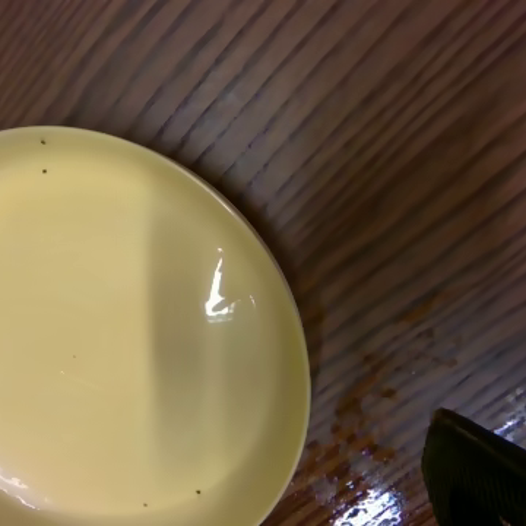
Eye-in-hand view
gripper has to go left to reach the plate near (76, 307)?
Answer:
yes
Distance from the jaw tips to the plate along the approach axis, in mm?
Answer:
100 mm
